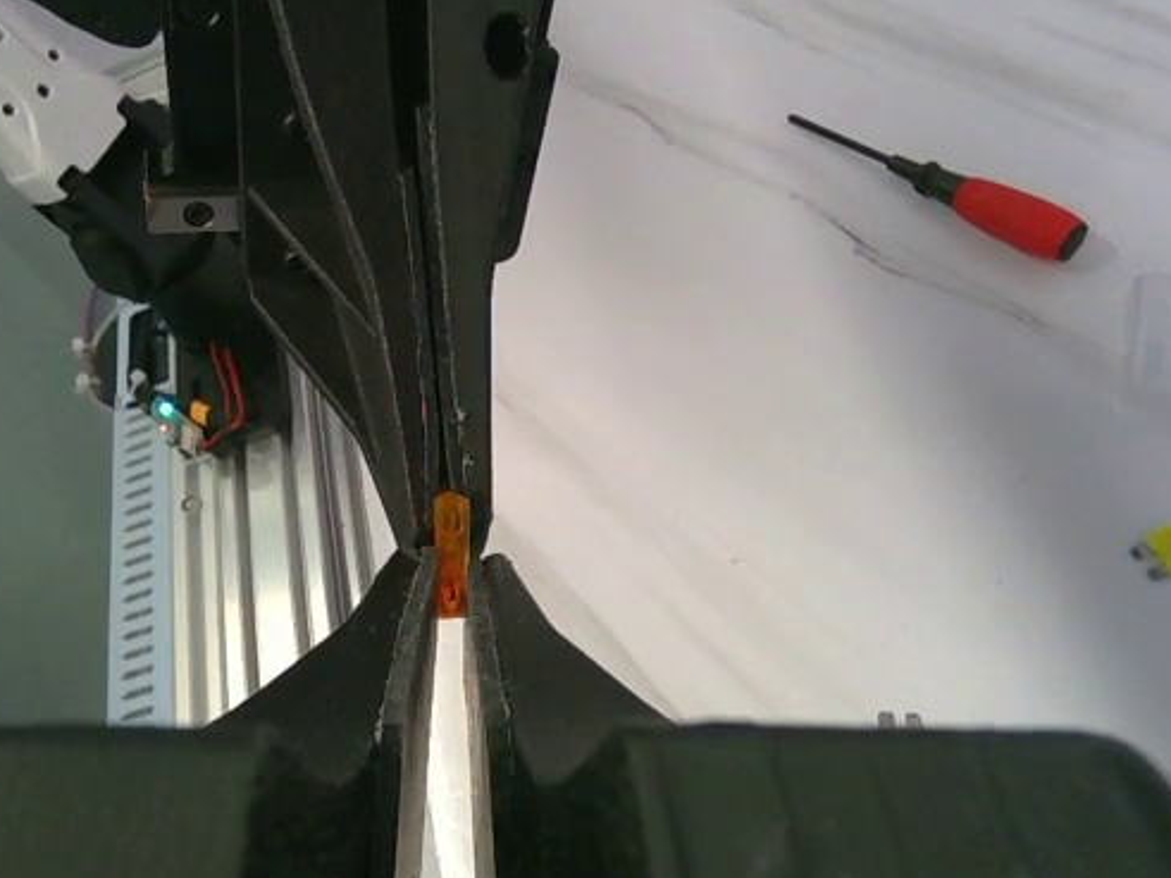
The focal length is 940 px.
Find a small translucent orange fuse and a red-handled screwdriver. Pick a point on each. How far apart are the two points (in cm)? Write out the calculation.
Small translucent orange fuse: pixel (451, 509), depth ~ 14.4 cm
Red-handled screwdriver: pixel (1010, 213), depth ~ 42.3 cm
Gap in the image plane ~ 27.6 cm
Depth gap = 42.3 - 14.4 = 27.9 cm
Distance = sqrt(gap in the image plane**2 + depth gap**2) = sqrt(27.6**2 + 27.9**2) = 39.2 cm
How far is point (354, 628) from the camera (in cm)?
10.6
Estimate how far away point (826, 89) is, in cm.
51.8
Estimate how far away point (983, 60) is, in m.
0.49
